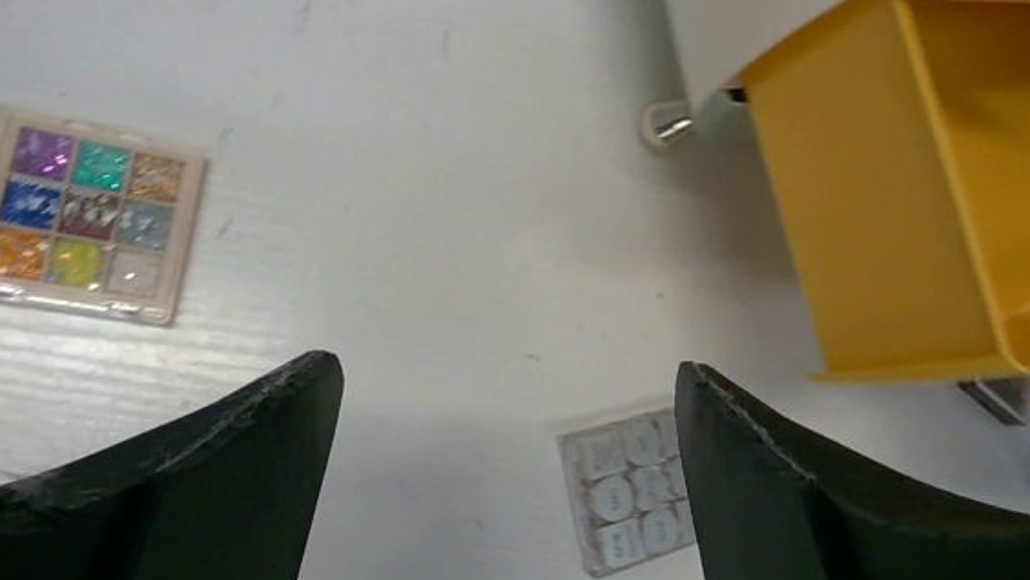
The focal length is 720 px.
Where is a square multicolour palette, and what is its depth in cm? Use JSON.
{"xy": [84, 214], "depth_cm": 26.6}
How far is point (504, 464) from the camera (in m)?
0.317
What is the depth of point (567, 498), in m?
0.326
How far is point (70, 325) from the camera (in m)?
0.261
